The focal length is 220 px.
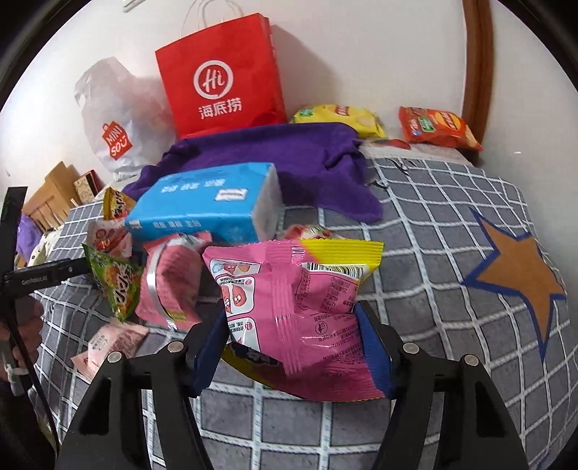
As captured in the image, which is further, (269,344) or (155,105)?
(155,105)

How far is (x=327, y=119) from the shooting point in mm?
373

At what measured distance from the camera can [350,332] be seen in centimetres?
9.4

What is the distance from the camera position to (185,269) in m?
0.158

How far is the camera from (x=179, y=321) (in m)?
0.146

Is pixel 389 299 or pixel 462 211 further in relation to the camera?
pixel 462 211

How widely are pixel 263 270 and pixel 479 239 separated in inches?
9.02

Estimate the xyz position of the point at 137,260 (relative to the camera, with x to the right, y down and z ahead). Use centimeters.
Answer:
(-16.4, 1.5, 19.2)

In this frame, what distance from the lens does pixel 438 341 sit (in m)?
0.122

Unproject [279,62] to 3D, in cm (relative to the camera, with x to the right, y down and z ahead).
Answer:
(-3.0, -40.0, 36.6)

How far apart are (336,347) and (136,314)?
192 mm

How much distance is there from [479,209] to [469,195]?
0.032 meters

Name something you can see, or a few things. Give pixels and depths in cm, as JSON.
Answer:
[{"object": "red paper bag", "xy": [223, 76], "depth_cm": 31.4}, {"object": "pink snack bag", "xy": [300, 308], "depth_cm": 9.1}]

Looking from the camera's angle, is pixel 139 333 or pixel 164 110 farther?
pixel 164 110

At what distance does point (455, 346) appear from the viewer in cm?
11.4

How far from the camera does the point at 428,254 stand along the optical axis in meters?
0.177

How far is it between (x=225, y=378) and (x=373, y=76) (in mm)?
567

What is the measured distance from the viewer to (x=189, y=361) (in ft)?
0.217
